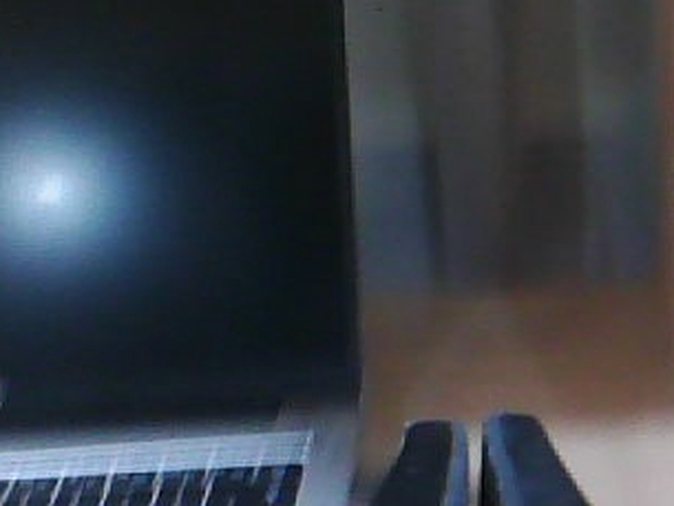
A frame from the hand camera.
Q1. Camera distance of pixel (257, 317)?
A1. approximately 47.0 centimetres

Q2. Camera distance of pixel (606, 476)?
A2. approximately 42.2 centimetres

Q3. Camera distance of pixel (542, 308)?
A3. approximately 56.6 centimetres

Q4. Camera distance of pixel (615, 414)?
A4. approximately 45.9 centimetres

